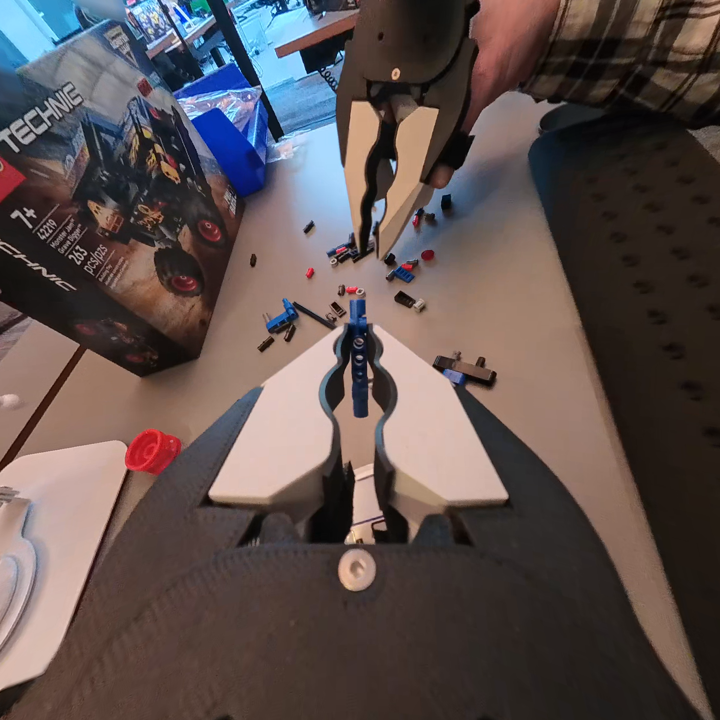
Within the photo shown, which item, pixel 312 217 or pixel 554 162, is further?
pixel 312 217

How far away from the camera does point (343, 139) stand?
0.731 feet

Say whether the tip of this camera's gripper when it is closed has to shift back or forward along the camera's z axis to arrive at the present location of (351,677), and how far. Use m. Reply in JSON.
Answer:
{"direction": "back", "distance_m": 0.113}

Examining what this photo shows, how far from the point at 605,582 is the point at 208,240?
0.391 meters

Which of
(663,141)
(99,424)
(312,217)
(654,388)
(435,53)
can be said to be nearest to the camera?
(654,388)

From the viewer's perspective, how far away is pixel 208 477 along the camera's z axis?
0.222 feet

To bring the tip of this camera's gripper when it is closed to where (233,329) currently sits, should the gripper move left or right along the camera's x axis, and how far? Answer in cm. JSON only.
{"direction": "left", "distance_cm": 12.4}

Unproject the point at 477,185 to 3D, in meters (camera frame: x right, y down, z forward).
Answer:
(0.113, -0.168, 0.291)

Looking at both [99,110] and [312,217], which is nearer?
[99,110]

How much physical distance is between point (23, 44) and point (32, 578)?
24.677ft

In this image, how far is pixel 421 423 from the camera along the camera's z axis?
0.082m

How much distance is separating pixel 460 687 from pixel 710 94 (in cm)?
36.3

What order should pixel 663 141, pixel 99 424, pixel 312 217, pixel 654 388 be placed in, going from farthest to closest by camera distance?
pixel 312 217, pixel 99 424, pixel 663 141, pixel 654 388

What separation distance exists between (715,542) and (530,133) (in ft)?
1.177

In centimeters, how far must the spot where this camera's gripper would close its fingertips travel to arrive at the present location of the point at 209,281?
24.3

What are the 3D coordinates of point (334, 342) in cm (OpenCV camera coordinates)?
(-1.0, -0.7, 11.7)

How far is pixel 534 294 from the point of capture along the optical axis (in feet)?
0.692

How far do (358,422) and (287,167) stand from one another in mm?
425

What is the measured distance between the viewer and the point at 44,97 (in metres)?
0.201

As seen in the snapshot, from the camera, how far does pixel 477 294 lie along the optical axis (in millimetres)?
226

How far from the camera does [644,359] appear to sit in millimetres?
153

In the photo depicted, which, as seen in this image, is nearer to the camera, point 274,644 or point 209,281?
point 274,644

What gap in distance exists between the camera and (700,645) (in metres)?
0.109

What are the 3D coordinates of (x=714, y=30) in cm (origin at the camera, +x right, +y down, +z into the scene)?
(21.9, -20.4, 18.7)

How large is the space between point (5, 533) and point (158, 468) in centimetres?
14.1

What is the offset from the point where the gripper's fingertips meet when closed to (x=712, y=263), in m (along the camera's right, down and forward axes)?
(0.191, -0.037, 0.012)

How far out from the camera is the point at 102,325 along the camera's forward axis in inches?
9.47
